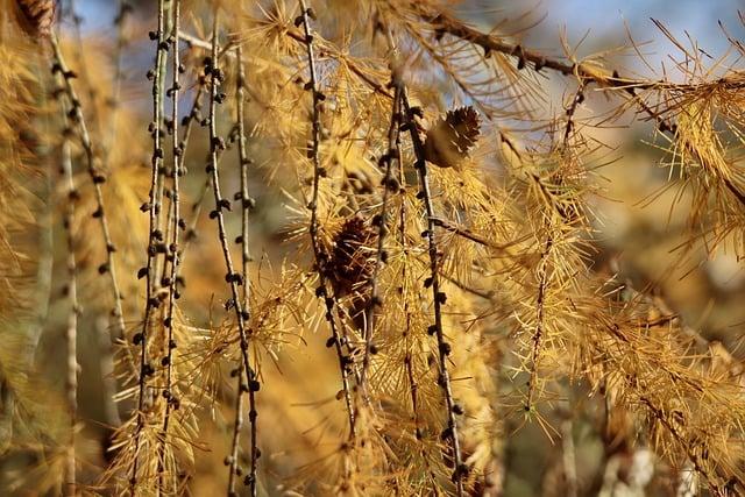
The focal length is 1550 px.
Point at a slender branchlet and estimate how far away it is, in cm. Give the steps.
Pixel: (94, 179)
Opposite edges: (52, 35), (122, 335)
Apparent span = √((122 − 52)² + (335 − 35)²) = 308 px
Physical span ≈ 14.6 cm
Distance = focal length × physical span ÷ apparent span = 1550 × 14.6 ÷ 308 = 73.5 cm
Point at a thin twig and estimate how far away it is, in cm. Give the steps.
Pixel: (383, 224)
Opposite edges: (362, 387), (397, 72)
Apparent span = √((397 − 362)² + (387 − 72)²) = 317 px
Physical span ≈ 11.8 cm
Distance = focal length × physical span ÷ apparent span = 1550 × 11.8 ÷ 317 = 57.7 cm
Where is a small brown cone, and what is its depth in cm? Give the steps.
Pixel: (452, 137)
Opposite edges: (432, 162), (474, 109)
Apparent span = √((474 − 432)² + (162 − 109)²) = 68 px
Physical span ≈ 2.7 cm
Distance = focal length × physical span ÷ apparent span = 1550 × 2.7 ÷ 68 = 61.5 cm
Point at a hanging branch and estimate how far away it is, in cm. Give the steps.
Pixel: (546, 254)
Opposite edges: (525, 410), (581, 82)
Apparent span = √((581 − 525)² + (410 − 82)²) = 333 px
Physical span ≈ 13.1 cm
Distance = focal length × physical span ÷ apparent span = 1550 × 13.1 ÷ 333 = 61.0 cm
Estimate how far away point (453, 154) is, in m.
0.62
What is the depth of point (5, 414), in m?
0.73
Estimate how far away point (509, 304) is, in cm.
63.2
